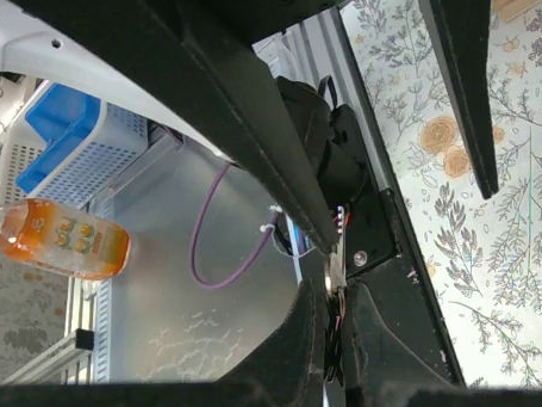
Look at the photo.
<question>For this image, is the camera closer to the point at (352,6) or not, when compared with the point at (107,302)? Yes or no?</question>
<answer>Yes.</answer>
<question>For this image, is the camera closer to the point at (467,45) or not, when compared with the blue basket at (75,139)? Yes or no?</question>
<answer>Yes.</answer>
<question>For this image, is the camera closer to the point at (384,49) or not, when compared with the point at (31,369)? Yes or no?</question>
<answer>Yes.</answer>
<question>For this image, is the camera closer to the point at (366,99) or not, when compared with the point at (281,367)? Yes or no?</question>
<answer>No.</answer>
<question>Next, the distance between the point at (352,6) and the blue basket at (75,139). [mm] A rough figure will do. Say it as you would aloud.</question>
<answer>Four hundred fifty-six millimetres.</answer>
